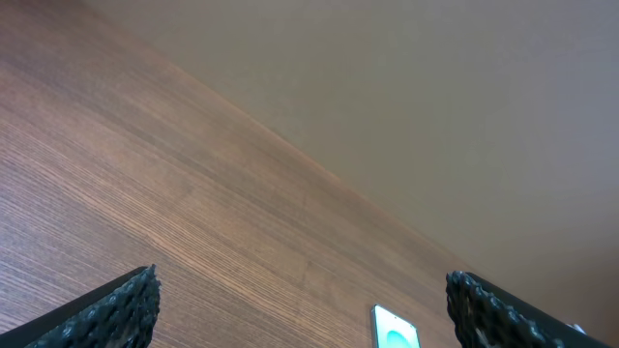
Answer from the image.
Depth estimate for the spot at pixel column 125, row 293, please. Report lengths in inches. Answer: approximately 3.1 inches
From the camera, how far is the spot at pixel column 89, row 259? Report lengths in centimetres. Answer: approximately 23.6 centimetres
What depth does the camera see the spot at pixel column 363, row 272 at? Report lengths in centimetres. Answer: approximately 44.4 centimetres
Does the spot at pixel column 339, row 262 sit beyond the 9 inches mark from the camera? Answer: yes
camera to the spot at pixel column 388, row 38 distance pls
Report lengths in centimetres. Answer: approximately 52.5 centimetres
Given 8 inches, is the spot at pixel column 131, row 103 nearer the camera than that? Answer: no
